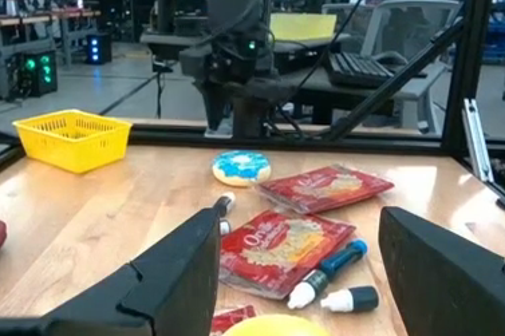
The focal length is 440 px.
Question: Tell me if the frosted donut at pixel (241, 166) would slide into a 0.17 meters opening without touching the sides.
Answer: Yes.

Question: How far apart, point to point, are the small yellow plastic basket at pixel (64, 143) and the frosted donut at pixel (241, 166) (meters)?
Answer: 0.251

